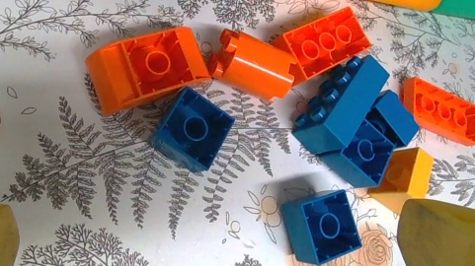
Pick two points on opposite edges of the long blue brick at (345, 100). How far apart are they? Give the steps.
Real size ~ 7.1 cm
Opposite edges: (309, 150), (375, 59)
Apparent size = sqrt((375 - 309)**2 + (150 - 59)**2) = 112 px
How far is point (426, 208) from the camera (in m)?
0.083
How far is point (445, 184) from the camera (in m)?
0.274
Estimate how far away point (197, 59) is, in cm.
20.8
